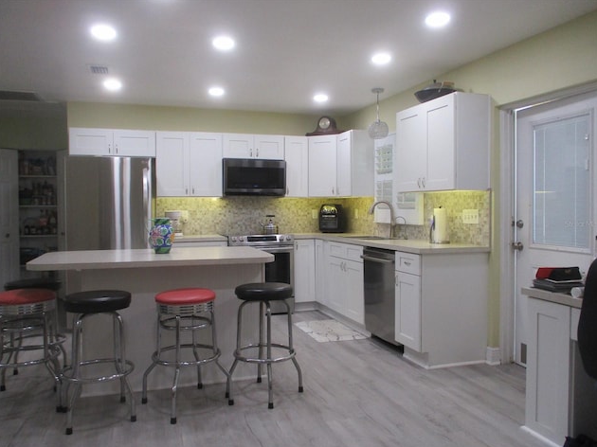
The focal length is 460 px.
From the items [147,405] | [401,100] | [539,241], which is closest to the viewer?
[147,405]

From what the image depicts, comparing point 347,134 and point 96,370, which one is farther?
point 347,134

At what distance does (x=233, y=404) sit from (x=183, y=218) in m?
3.30

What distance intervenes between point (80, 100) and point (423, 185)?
13.2ft

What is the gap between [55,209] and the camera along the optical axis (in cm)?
697

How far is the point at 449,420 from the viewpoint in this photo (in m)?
2.71

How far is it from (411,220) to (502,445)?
260cm

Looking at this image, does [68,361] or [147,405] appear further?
[68,361]

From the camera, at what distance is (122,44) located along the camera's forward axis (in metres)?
3.50

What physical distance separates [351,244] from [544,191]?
1.96 metres

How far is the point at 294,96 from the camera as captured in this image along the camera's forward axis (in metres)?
5.18

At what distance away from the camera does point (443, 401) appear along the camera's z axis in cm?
301

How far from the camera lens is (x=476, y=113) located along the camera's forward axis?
369 centimetres

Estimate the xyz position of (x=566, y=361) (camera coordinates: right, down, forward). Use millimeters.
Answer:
(1336, 688, 2294)

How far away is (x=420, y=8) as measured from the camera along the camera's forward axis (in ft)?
9.50

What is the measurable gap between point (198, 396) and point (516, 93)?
3182mm

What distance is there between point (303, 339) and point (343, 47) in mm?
2676

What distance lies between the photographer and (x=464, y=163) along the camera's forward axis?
368 centimetres

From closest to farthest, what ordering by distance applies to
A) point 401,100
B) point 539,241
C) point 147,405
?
1. point 147,405
2. point 539,241
3. point 401,100

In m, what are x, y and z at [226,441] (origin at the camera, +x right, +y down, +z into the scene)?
(-0.38, 1.17, 2.47)

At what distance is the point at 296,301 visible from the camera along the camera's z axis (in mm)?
5680

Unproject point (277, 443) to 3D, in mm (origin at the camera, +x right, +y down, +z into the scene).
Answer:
(-113, 1171, 2439)

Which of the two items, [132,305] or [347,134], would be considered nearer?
[132,305]
